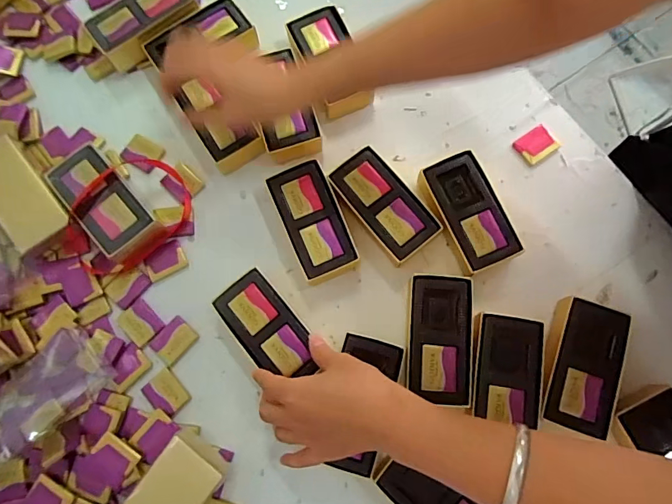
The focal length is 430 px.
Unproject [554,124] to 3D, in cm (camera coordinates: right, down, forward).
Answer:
(23.6, -13.8, 46.1)

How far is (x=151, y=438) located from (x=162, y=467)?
3.7cm

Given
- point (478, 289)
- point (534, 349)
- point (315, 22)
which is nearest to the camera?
point (534, 349)

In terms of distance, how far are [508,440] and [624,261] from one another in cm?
26.8

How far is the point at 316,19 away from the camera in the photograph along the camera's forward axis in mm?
474

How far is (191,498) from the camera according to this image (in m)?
0.357

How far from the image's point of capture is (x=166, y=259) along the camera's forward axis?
440 mm

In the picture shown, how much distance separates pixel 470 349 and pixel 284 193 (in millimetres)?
230

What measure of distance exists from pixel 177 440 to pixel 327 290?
0.190 metres

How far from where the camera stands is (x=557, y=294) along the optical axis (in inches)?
16.56

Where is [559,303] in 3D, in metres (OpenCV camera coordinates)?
(0.213, 0.050, 0.407)

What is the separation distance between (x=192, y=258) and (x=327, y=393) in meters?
0.215

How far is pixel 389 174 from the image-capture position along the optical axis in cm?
42.6

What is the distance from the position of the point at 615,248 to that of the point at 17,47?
0.700m

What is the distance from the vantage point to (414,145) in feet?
1.521

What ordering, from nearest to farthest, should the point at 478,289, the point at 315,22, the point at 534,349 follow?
the point at 534,349, the point at 478,289, the point at 315,22

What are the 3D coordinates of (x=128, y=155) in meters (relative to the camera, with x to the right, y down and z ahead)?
(-0.227, -0.105, 0.467)

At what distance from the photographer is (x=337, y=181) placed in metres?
0.425

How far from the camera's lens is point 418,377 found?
1.246ft

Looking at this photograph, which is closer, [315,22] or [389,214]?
[389,214]

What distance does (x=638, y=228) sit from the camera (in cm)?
43.0

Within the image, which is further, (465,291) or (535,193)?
(535,193)

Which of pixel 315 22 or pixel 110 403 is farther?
pixel 315 22
